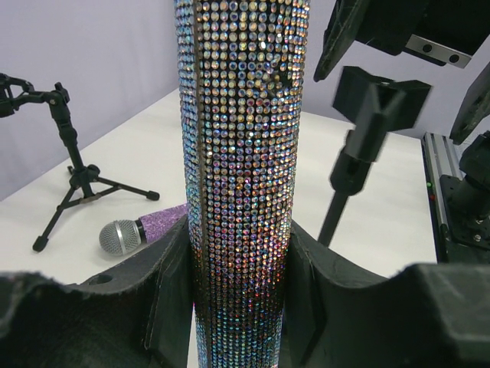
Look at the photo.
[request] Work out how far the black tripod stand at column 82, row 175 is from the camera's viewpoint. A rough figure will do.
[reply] 47 centimetres
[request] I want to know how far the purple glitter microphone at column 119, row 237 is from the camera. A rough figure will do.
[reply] 41 centimetres
